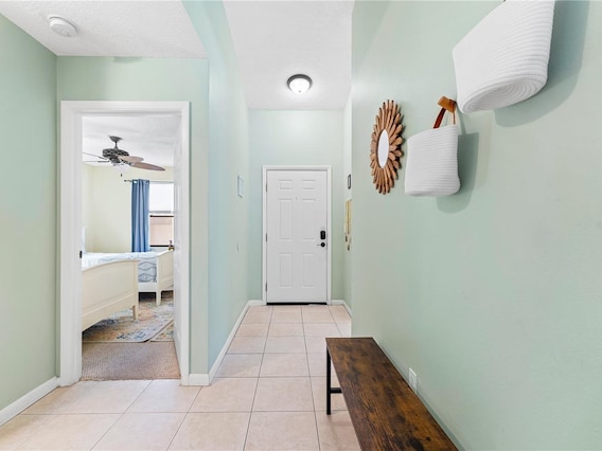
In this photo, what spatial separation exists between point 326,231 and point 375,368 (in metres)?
2.83

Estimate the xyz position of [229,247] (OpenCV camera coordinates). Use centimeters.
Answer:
(-72, 22, 287)

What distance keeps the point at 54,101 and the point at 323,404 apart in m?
2.82

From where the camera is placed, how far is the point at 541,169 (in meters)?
0.68

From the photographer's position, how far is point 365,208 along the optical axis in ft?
7.00

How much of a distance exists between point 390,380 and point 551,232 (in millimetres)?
982

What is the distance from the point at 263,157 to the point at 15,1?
2.82 meters

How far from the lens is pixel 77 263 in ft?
6.94

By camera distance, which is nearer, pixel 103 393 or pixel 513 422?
pixel 513 422

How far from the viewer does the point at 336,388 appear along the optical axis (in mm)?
1951

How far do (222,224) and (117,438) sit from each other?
1575 millimetres

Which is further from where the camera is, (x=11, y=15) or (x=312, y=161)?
(x=312, y=161)

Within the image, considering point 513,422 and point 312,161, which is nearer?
point 513,422

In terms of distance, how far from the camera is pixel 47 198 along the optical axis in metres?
1.98

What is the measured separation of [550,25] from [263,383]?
2320 millimetres

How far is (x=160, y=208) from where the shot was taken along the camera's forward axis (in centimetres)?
627

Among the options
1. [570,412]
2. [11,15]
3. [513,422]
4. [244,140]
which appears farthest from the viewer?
[244,140]

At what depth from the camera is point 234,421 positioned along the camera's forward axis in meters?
1.71

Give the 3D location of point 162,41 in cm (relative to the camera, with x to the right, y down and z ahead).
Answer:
(-92, -122, 191)

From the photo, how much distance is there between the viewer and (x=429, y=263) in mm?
1191

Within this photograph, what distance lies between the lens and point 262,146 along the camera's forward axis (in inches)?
164

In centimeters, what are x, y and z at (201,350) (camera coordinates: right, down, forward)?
(-73, 92, 211)

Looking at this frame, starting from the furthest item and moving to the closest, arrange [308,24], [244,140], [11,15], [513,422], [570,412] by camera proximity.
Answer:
[244,140], [308,24], [11,15], [513,422], [570,412]
